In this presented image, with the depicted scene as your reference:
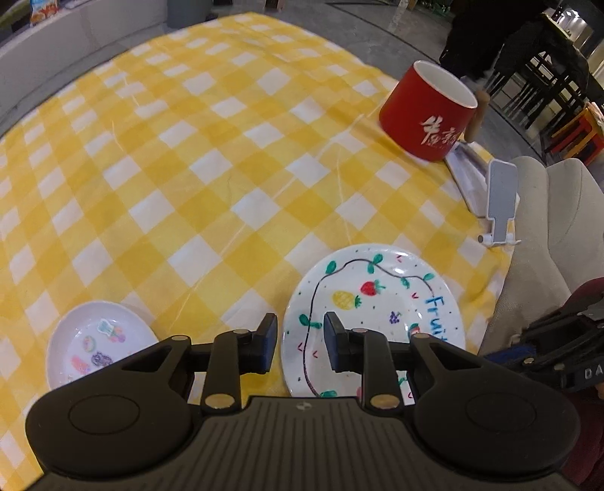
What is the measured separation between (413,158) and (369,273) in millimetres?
160

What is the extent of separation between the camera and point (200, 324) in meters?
0.172

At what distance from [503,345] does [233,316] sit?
0.930ft

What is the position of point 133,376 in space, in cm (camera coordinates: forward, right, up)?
(6.0, -4.6, -3.4)

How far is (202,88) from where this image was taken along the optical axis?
0.852ft

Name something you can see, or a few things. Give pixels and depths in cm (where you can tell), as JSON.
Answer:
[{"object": "red mug", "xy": [426, 113], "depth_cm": 23.1}, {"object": "yellow checked cloth", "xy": [188, 170], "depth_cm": 21.6}, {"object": "small white plate", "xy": [98, 340], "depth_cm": 14.5}, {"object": "beige cushion", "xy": [558, 226]}]

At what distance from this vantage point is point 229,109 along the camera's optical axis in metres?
0.254

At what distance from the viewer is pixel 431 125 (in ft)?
0.780

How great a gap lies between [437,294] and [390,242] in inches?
2.38

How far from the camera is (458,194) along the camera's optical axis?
0.281 metres

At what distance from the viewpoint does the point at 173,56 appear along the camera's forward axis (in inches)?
10.99

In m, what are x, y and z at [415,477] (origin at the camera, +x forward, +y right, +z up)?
(0.035, 0.020, -0.040)

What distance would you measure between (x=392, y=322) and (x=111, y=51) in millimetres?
1548

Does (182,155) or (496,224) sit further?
(496,224)

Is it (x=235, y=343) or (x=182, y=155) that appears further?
(x=182, y=155)

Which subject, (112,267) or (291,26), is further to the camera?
(291,26)

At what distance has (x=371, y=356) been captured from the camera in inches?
3.29

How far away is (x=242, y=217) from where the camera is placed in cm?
21.0
